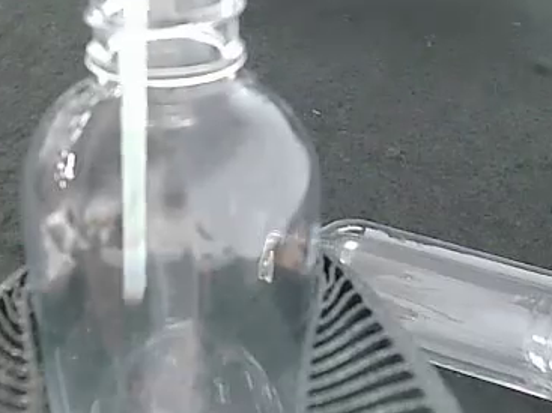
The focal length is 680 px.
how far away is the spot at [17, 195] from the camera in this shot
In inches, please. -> Looks like 11.1 inches.
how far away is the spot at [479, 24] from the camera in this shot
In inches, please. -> Looks like 14.1 inches.
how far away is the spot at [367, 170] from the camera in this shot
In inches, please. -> Looks like 11.8 inches.
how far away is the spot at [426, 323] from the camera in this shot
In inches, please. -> Looks like 10.2 inches.
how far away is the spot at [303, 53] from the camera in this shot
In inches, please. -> Looks like 13.3 inches.
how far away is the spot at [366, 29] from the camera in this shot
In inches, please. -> Looks like 13.9 inches.
